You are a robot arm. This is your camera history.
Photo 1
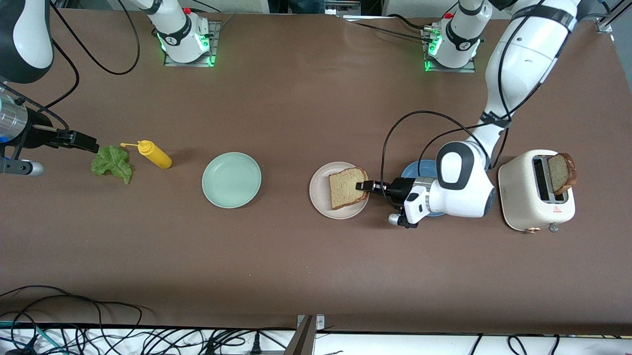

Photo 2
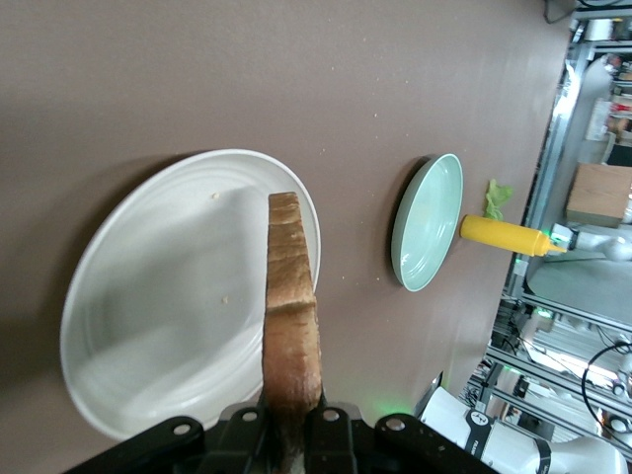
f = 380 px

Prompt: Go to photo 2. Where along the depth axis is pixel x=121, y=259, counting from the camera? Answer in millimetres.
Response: The camera sees pixel x=121, y=259 at a depth of 212 millimetres.

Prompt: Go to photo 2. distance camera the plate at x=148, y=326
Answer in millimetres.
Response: The distance from the camera to the plate at x=148, y=326 comes out to 236 millimetres.

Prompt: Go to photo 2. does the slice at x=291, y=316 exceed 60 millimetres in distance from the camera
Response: Yes.

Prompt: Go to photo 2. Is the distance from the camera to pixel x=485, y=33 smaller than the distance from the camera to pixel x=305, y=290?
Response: No.

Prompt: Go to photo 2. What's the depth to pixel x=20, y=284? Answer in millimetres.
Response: Seen from the camera, pixel x=20, y=284 lies at a depth of 184 millimetres.

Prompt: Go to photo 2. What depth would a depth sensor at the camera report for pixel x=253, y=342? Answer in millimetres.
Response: The depth of pixel x=253, y=342 is 315 millimetres.

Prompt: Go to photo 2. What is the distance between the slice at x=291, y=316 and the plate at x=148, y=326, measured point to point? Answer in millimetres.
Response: Going straight from the slice at x=291, y=316 to the plate at x=148, y=326 covers 153 millimetres.

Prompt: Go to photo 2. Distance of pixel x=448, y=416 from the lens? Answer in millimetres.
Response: From the lens, pixel x=448, y=416 is about 869 millimetres away.

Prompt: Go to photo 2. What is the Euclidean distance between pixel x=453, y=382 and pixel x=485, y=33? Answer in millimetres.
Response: The direct distance between pixel x=453, y=382 and pixel x=485, y=33 works out to 932 millimetres.

